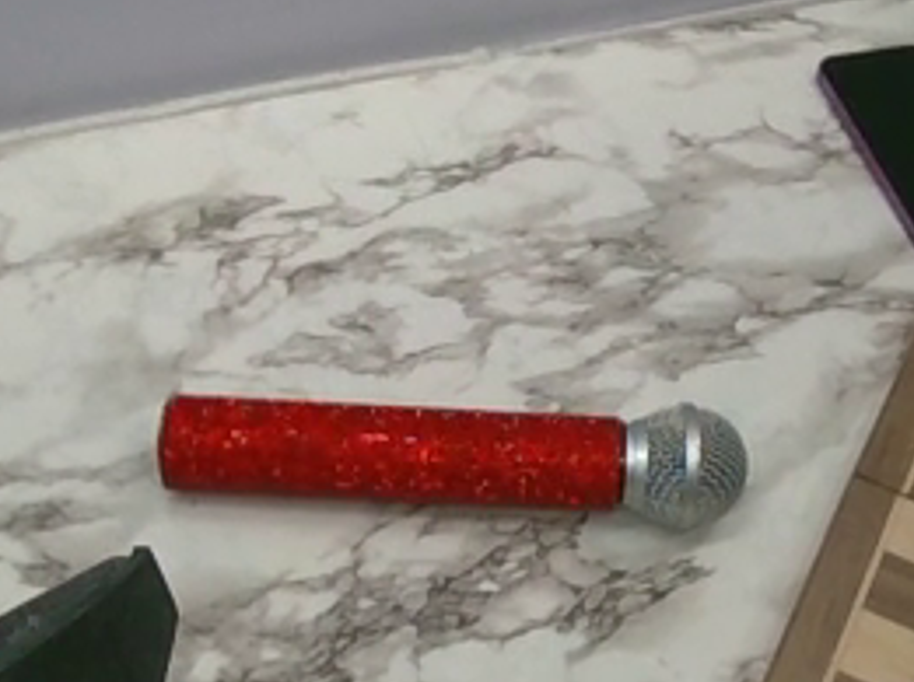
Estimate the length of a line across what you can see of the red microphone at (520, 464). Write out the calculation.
Actual size: about 23.0 cm
Edges: (158, 455), (743, 471)
Size in the image = sqrt((743 - 158)^2 + (471 - 455)^2) = 585 px
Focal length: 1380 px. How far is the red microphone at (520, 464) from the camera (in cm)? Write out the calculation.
Distance = focal length * actual size / size in the image = 1380 * 23.0 / 585 = 54.3 cm
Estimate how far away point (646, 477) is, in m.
0.55
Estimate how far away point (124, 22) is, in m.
0.65
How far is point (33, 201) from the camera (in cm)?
64.4
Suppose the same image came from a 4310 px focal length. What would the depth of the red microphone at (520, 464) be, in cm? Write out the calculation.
Distance = focal length * actual size / size in the image = 4310 * 23.0 / 585 = 169.5 cm
